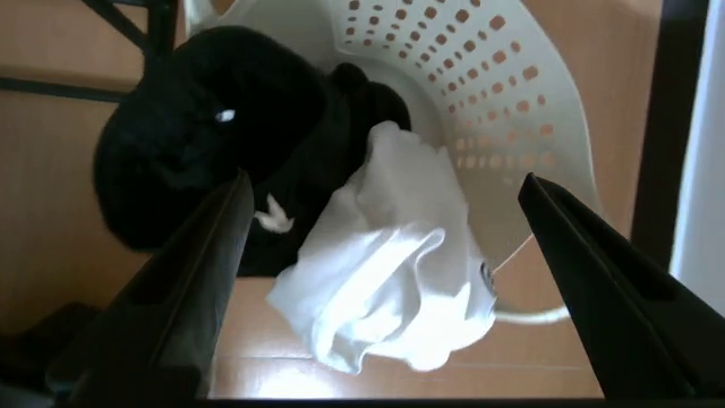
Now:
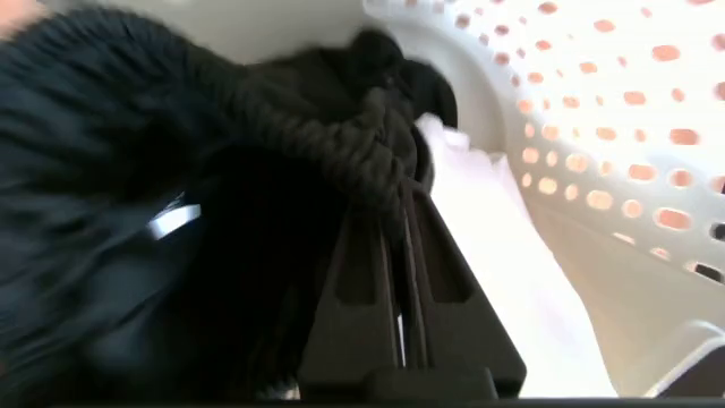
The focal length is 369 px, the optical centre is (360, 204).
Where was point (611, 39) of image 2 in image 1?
[476, 53]
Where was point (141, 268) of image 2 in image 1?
[213, 135]
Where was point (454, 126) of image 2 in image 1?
[409, 129]
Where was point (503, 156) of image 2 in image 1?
[444, 149]
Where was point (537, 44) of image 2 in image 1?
[447, 64]
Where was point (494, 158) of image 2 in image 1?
[437, 150]
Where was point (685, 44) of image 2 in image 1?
[505, 51]
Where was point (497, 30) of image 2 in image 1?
[424, 58]
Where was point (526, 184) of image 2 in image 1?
[460, 164]
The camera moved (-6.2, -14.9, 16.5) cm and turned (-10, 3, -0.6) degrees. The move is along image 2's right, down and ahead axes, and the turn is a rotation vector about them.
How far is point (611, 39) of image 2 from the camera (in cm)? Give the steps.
Same point in image 1: (476, 53)
Lens distortion: small
Corrected for the turn = (476, 53) rotated by (10, -3, 0.6) degrees = (467, -24)
Shift in x = 467 - 611 = -144 px
Pixels from centre = 467 - 360 = 107 px
Depth = (focal length · move right - pixels from centre · move ahead) / shift = (369 · (-6.2) - 107 · 16.5) / (-144) = (-2287.8 - 1765.5) / (-144) = -4053.3 / (-144) = 28.1 cm
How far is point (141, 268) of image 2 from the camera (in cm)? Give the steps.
Same point in image 1: (213, 135)
Lens distortion: small
Corrected for the turn = (213, 135) rotated by (10, -3, 0.6) degrees = (183, 61)
Shift in y = 61 - 268 = -207 px
Pixels from centre = 61 - 204 = -143 px
Depth = (focal length · move down - pixels from centre · move ahead) / shift = (369 · (-14.9) - (-143) · 16.5) / (-207) = (-5498.1 - (-2359.5)) / (-207) = -3138.6 / (-207) = 15.2 cm
